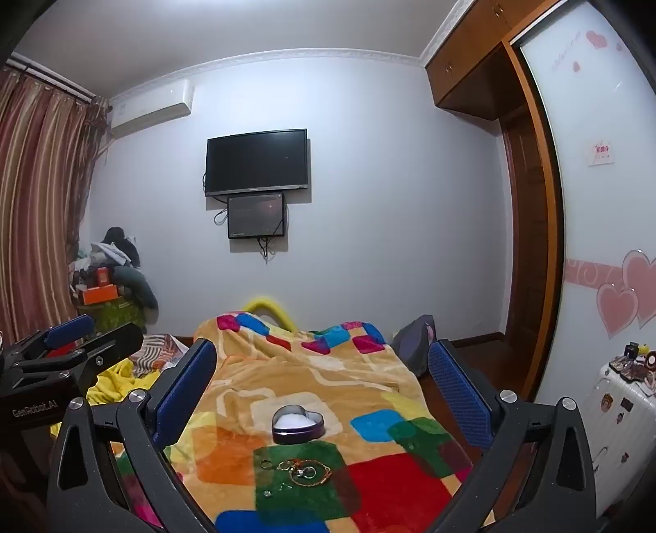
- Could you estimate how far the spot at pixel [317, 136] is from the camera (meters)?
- Depth: 1.638 meters.
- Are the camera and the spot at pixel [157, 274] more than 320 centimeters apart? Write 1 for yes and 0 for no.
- 0
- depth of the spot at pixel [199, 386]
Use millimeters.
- I'd say 91 millimeters.
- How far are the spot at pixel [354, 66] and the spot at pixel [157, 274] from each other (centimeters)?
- Roughly 232.1 centimeters.
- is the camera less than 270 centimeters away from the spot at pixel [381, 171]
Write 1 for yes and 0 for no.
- 1
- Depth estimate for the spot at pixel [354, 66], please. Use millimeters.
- Maybe 1564 millimeters.
